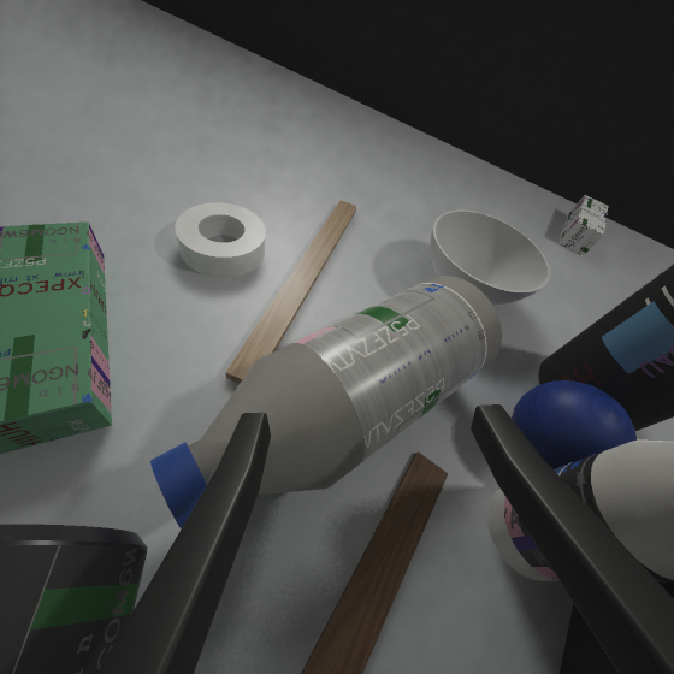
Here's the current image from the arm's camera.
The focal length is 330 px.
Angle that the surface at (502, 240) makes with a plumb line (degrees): 22°
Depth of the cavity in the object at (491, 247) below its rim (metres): 0.041 m
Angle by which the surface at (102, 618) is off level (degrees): 67°
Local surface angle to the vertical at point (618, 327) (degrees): 0°
